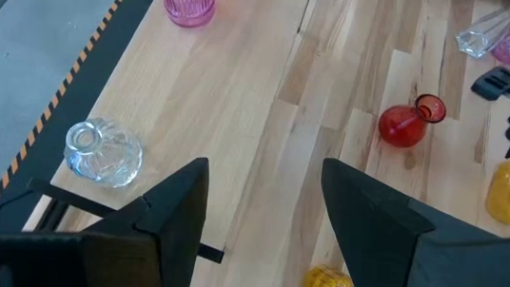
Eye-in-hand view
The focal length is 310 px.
Question: To make space for a caption beside the yellow vase at (323, 272), away from the round red vase at (403, 122), should the image be padded on the left or right edge?
Answer: left

Question: Reading the photo as a north-up map, which of the yellow vase at (323, 272) or the round red vase at (403, 122) would you reach first when walking in from its northern edge?
Answer: the round red vase

Question: If the yellow vase at (323, 272) and the round red vase at (403, 122) exchange spots in this image, where does the round red vase at (403, 122) sit relative to the yellow vase at (323, 272), right or left?
Answer: left

Question: If rows were numbered upward starting from the bottom edge, which of the yellow vase at (323, 272) or the round red vase at (403, 122) would be in a lower-numbered row?
Answer: the yellow vase

